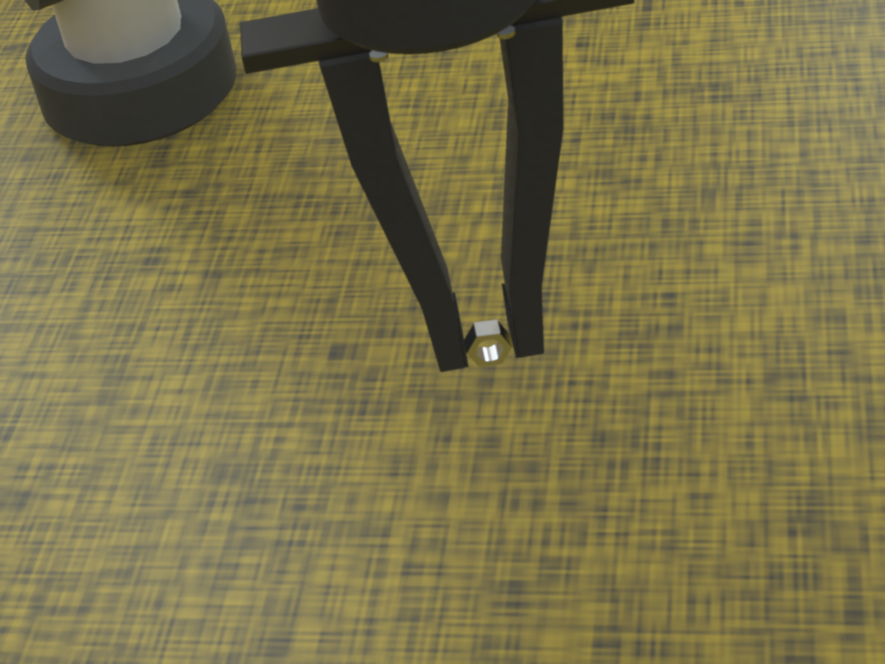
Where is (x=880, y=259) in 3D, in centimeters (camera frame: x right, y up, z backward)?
(17.1, 2.8, -70.5)

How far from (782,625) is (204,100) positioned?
39.3 centimetres

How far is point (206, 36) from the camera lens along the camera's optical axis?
83.1cm

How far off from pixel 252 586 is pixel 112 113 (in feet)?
0.937

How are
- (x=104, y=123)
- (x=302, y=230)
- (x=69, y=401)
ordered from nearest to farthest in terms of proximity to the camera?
(x=69, y=401), (x=302, y=230), (x=104, y=123)

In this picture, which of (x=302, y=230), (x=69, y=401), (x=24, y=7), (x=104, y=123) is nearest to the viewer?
(x=69, y=401)

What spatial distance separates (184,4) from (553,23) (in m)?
0.405

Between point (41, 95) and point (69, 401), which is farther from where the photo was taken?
point (41, 95)

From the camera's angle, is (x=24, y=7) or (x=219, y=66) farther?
(x=24, y=7)

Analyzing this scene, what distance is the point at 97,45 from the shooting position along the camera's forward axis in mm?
819

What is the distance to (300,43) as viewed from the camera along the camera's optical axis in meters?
0.487

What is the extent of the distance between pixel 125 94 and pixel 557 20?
0.368 metres

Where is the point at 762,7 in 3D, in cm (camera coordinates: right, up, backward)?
(15.1, 15.3, -85.3)

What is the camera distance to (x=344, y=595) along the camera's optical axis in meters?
0.610

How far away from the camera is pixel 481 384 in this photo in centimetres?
68.0

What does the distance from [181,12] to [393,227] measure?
0.364 metres

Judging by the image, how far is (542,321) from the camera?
55.2 cm

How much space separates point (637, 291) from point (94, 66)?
0.282 m

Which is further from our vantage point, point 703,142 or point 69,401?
point 703,142

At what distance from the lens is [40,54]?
83.8 cm

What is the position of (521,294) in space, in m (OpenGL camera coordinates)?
(0.024, 0.011, -0.545)

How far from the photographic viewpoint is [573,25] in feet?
2.831

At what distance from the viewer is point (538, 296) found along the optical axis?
0.546m
